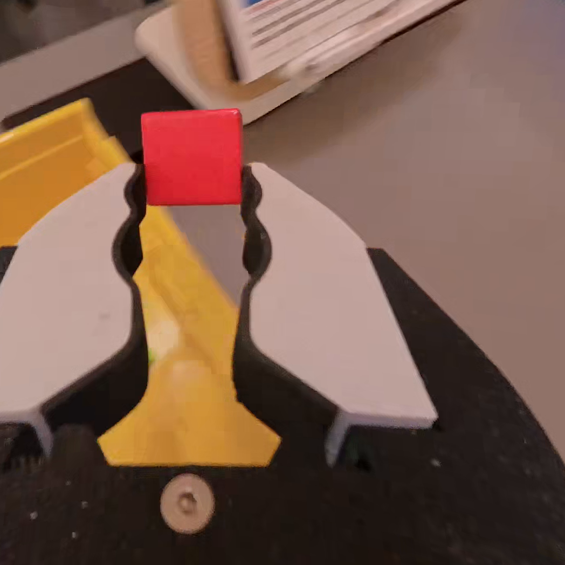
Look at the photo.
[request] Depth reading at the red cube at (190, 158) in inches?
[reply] Around 4.9 inches.
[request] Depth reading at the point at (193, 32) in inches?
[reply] Around 9.0 inches.
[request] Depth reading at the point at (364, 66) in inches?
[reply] Around 17.5 inches.
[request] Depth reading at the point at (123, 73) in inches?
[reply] Around 14.6 inches.
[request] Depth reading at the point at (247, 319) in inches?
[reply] Around 3.1 inches.
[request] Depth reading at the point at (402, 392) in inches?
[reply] Around 2.9 inches.
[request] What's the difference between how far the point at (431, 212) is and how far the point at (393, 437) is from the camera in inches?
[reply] My estimate is 13.1 inches.
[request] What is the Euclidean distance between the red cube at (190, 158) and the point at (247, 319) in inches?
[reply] About 2.6 inches, straight-line.
